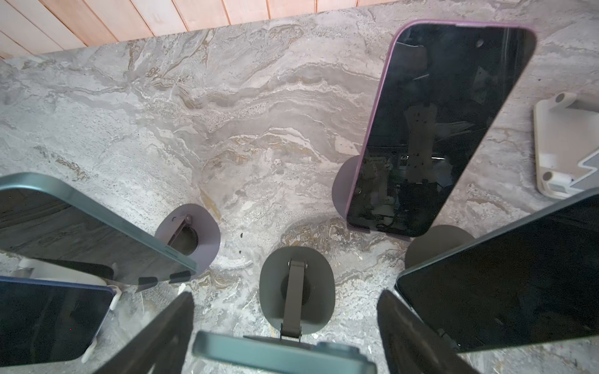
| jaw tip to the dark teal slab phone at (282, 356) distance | 0.022 m |
